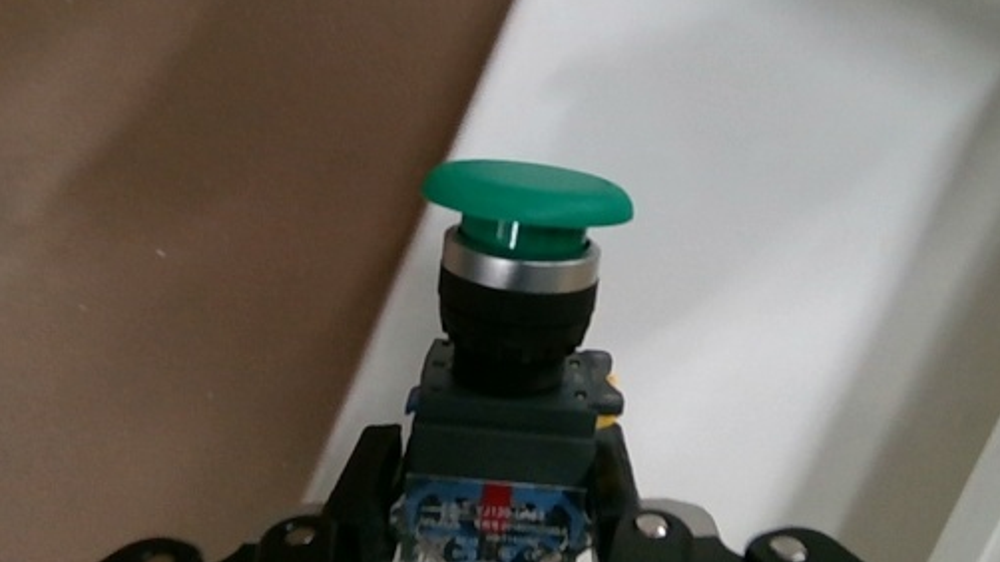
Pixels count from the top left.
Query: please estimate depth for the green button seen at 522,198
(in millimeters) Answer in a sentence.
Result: In camera coordinates, the green button seen at 522,198 has a depth of 127 millimeters.
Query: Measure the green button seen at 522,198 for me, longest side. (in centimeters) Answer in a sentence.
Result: A ruler laid along the green button seen at 522,198 would read about 3.2 centimeters.
